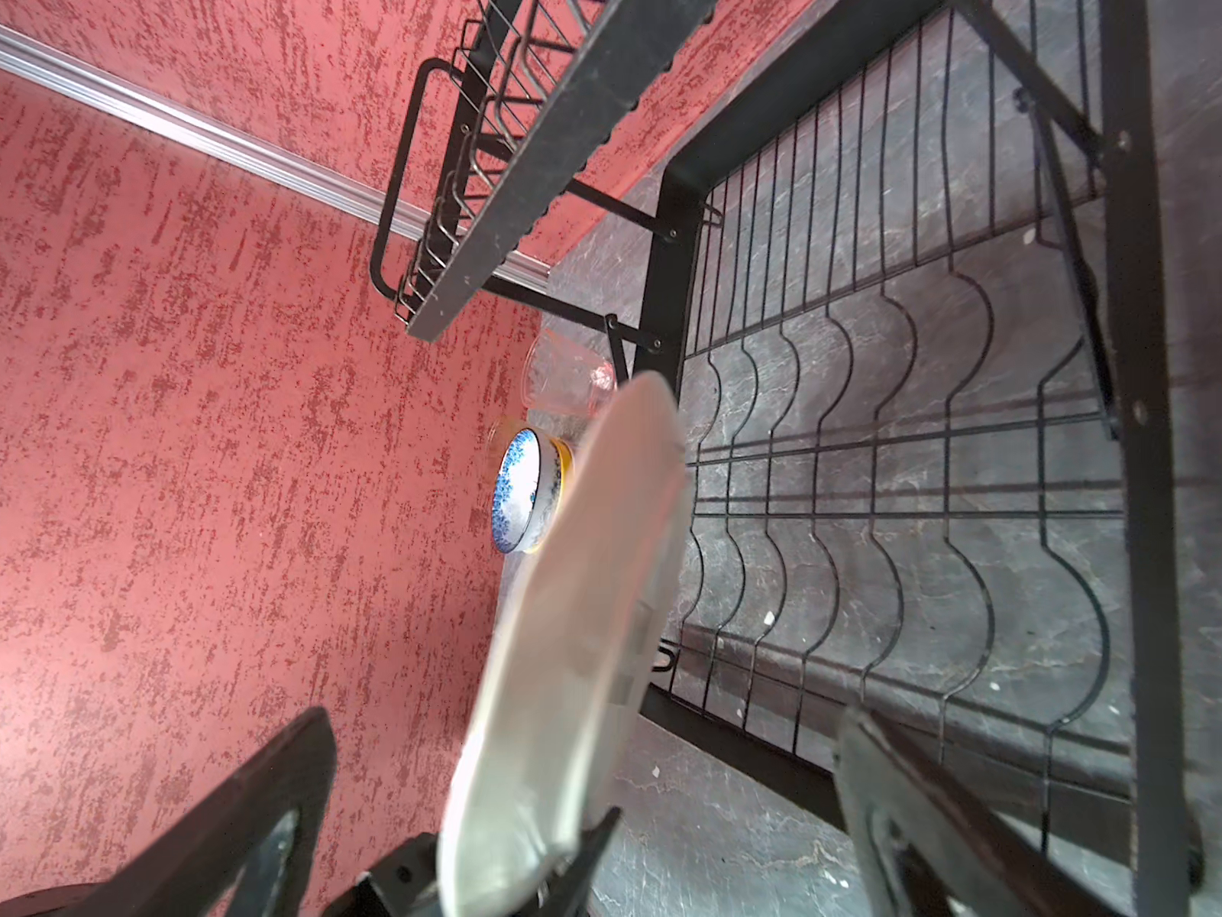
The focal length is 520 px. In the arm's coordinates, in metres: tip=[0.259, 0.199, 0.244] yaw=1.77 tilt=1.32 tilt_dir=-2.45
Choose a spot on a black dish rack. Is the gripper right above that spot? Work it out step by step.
Black dish rack: pixel (900, 351)
Where the gripper would land: (1125, 756)
Gap right in the picture ≈ -0.008 m
Gap up in the picture ≈ 0.177 m
Picture right, in the arm's axes = (cos(yaw), sin(yaw)) = (cos(1.77), sin(1.77)) = (-0.198, 0.980)
Picture up, in the arm's axes = (-sin(yaw), cos(yaw)) = (-0.980, -0.198)
Move = gap right · picture right + gap up · picture up = -0.008 · (-0.198, 0.980) + 0.177 · (-0.980, -0.198) = (-0.172, -0.043) m
New position = tip + move = (0.259, 0.199) + (-0.172, -0.043) = (0.087, 0.156) m
Length of the move = √((-0.172)² + (-0.043)²) = 0.177 m
Lined up (within 0.02 m)? 0.177 ≥ 0.02, so no
